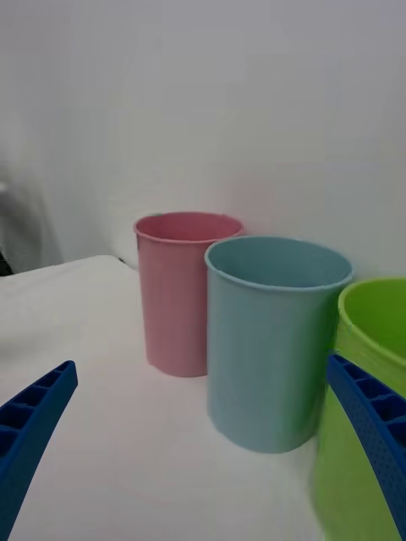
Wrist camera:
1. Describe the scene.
Three round, open-topped bins in pink, light blue and lime green stand in a row on a white surface. A plain pale wall is behind them. Blue gripper fingers show at the left and right edges of the view.
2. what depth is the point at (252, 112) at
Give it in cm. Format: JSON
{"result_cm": 47.1}
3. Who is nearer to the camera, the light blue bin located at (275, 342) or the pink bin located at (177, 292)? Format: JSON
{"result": "light blue bin"}
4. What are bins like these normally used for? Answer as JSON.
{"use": "holding trash or small items"}
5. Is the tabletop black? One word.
White
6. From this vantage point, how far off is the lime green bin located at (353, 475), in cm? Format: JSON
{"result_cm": 26.8}
